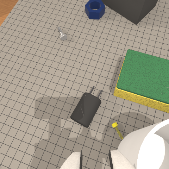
The side offset from the fingertips to the sponge at [156, 82] works out to 8 cm to the right.
The side offset from the fingertips to the bolt at [115, 126] works out to 3 cm to the right.
The gap from the gripper tips to the nut at [94, 6] is around 28 cm.
To be level with the bolt at [115, 126], the gripper must still advance 11 cm.
